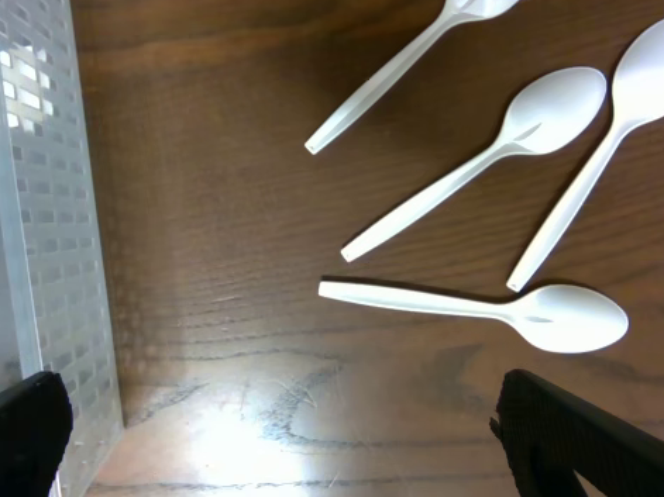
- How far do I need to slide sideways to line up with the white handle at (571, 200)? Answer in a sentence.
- The left-right offset of the white handle at (571, 200) with respect to the end effector is 6.2 in right.
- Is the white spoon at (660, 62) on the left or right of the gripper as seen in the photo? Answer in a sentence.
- Compared with the jaws, the white spoon at (660, 62) is off to the right.
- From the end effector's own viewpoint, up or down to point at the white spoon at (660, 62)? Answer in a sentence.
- To line up on the white spoon at (660, 62), the camera view shows the gripper should go up.
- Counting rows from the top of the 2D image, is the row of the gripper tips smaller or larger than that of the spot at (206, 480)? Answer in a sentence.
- The row number is smaller for the gripper tips.
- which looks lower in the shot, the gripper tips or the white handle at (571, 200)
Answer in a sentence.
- The gripper tips are lower in the shot.
